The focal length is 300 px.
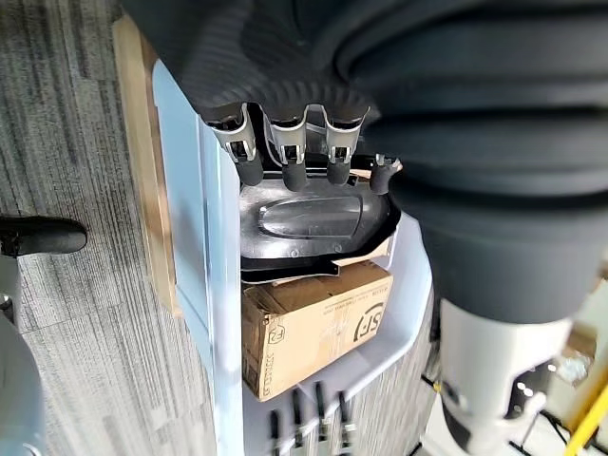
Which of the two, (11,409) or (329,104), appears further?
(11,409)

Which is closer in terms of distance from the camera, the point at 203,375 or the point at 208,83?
the point at 208,83

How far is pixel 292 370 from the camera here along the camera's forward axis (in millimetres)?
448

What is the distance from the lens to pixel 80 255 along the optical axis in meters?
0.579

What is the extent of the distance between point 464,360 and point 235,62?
9.0 centimetres

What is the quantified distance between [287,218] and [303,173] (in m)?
0.233

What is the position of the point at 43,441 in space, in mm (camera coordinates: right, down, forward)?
(-207, 152, 227)

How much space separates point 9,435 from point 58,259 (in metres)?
0.458

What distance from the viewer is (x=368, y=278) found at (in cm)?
51.3

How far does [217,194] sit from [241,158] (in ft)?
0.302

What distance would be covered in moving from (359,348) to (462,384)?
0.517m

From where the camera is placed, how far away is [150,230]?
575 millimetres

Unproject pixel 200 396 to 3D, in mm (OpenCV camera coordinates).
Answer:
(-333, 461, 908)

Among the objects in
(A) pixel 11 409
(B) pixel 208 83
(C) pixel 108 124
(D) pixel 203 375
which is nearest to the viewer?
(B) pixel 208 83

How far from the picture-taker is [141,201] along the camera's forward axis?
0.597 m

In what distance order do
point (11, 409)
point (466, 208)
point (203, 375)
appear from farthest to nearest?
point (203, 375)
point (11, 409)
point (466, 208)

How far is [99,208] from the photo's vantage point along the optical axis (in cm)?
57.2

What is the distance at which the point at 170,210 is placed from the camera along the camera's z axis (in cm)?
45.0

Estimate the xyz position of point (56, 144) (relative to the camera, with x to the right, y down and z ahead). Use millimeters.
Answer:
(-425, -168, 499)

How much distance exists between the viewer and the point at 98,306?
631mm

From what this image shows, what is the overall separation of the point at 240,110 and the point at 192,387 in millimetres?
946

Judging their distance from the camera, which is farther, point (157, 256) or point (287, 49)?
point (157, 256)

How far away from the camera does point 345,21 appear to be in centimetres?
5.1
